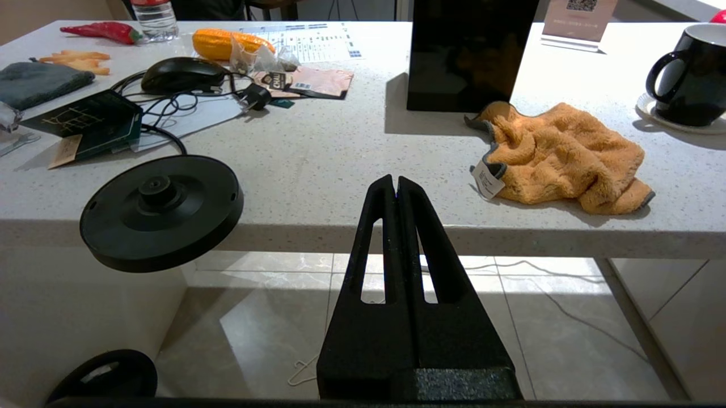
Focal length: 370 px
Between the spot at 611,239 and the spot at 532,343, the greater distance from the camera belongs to the spot at 532,343.
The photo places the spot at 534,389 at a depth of 113 centimeters.
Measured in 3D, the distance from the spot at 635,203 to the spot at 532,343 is 102 centimeters.
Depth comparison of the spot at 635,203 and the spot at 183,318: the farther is the spot at 183,318.
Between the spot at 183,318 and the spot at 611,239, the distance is 138 centimeters.
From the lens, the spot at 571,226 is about 36 centimeters away.
